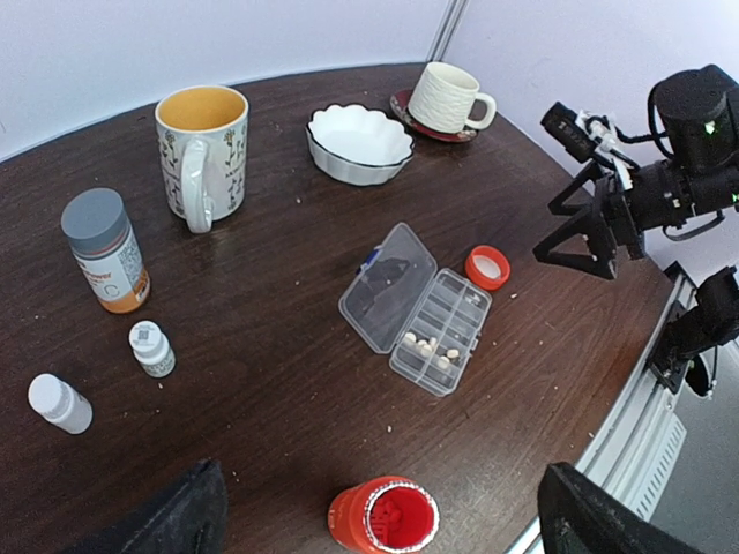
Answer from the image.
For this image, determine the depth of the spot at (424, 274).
Maybe 39.6 cm.
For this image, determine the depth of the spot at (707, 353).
Maybe 49.4 cm.
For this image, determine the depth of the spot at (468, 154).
Maybe 58.9 cm.
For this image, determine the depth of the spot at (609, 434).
Maybe 36.6 cm.
